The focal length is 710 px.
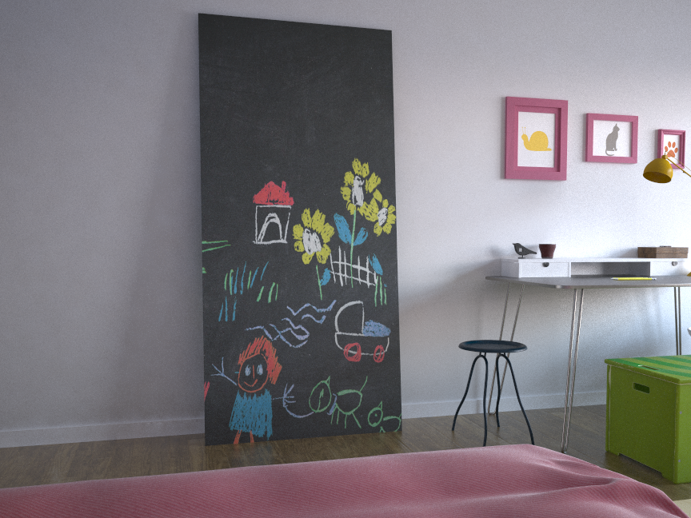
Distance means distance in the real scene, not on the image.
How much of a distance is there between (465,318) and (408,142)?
0.99 meters

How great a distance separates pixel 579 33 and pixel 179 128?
7.36 ft

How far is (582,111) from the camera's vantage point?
156 inches

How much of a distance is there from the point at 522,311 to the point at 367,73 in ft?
5.03

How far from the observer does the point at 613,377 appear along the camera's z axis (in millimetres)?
3087

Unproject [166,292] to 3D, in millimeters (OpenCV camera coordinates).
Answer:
(-855, 160, 3418)

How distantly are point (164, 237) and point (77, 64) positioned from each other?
870 mm

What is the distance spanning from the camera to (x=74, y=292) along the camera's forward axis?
3.32 metres

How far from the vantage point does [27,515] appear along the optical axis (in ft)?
4.12

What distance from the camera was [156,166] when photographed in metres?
3.39

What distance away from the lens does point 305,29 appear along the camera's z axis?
11.5 feet

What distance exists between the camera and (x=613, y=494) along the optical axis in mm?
1338

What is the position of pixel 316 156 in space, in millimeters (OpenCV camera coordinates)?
(-142, -501, 3482)

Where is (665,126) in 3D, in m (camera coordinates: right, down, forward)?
(1.86, -0.77, 4.09)

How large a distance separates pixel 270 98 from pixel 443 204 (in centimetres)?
105

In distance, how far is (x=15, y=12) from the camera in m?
3.23

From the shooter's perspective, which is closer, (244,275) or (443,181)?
(244,275)

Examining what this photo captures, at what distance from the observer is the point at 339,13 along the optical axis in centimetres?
359

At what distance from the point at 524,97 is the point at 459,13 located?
564 mm

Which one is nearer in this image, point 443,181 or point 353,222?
point 353,222

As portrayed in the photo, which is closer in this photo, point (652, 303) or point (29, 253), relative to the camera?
point (29, 253)

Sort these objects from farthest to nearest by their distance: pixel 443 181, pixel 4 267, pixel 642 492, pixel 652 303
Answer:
pixel 652 303 → pixel 443 181 → pixel 4 267 → pixel 642 492

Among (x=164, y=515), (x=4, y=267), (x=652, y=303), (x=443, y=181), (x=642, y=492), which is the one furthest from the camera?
(x=652, y=303)
